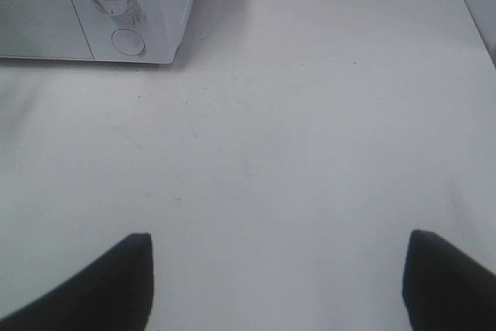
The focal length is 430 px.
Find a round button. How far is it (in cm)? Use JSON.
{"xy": [128, 44], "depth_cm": 49.5}
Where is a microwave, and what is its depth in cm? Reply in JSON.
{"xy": [82, 9], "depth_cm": 46.2}
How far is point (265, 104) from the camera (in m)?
0.496
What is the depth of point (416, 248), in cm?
11.2
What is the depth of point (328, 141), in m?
0.460
